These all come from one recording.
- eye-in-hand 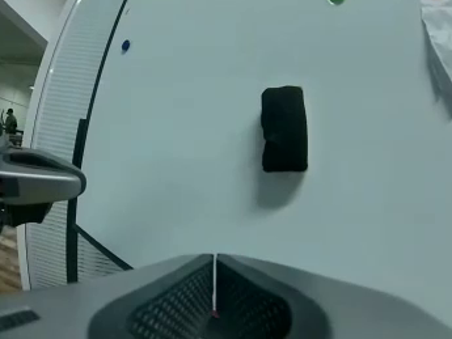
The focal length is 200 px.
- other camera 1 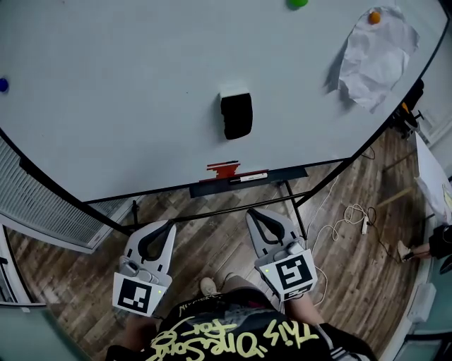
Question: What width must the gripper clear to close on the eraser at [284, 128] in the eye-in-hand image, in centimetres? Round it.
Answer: 5 cm

